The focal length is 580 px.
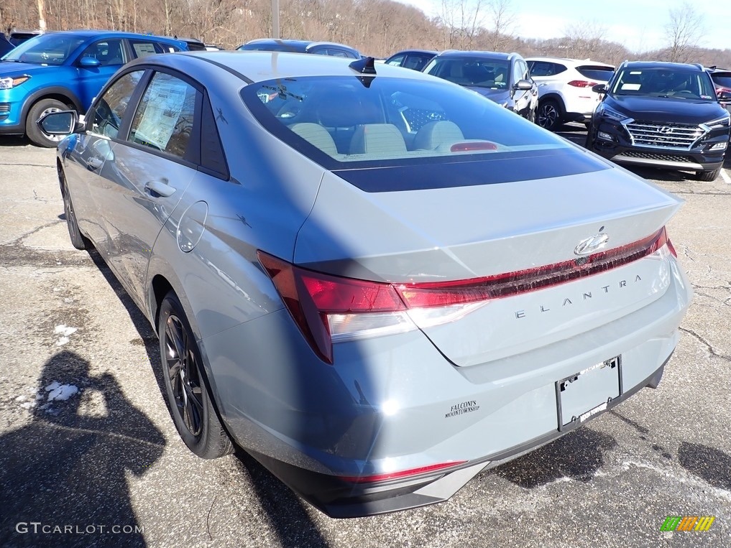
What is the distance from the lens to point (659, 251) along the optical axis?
7.35ft

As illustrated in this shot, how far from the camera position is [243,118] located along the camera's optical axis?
7.06ft

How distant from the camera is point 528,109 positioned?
1000 centimetres

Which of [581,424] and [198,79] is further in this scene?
[198,79]

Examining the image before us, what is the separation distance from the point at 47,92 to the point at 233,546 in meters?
8.87

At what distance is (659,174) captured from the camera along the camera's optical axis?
30.4ft

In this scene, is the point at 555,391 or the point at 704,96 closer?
the point at 555,391

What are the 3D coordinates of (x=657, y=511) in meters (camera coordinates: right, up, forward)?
(1.09, -0.89, 2.18)

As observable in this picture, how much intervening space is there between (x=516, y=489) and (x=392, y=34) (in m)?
60.3

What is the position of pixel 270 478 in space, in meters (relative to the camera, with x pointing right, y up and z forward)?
(-0.37, -0.79, 2.26)

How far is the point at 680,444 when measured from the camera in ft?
8.40

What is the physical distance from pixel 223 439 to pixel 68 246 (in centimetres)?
339

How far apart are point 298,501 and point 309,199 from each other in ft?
3.79

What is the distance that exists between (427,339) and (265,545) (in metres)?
0.97

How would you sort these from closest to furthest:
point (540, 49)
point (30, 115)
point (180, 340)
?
point (180, 340), point (30, 115), point (540, 49)

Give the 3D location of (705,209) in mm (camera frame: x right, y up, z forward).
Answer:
(4070, 774, 6970)

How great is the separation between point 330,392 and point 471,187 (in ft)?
2.62

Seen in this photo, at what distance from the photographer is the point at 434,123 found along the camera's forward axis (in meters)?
2.57

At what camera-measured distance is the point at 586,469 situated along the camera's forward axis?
2377mm

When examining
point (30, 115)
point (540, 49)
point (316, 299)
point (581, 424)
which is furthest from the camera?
point (540, 49)

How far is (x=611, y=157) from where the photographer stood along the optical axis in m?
8.46

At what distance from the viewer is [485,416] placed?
1.68 metres
